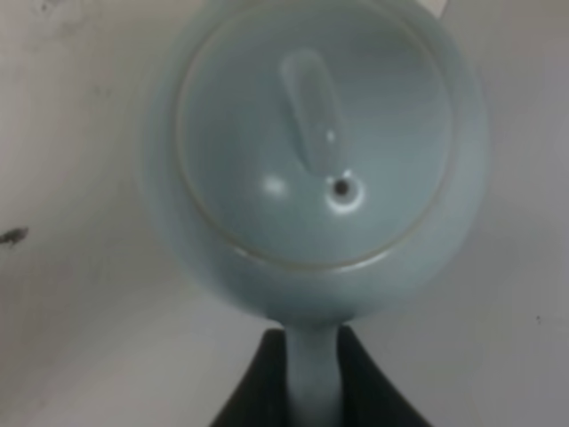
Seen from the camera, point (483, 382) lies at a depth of 30.8 centimetres.
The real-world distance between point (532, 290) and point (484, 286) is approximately 2.4 centimetres.
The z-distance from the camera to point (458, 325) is 30.6 centimetres.
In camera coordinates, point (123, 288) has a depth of 23.8 centimetres.
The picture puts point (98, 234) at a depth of 21.4 centimetres.
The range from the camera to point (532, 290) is 29.4 centimetres.
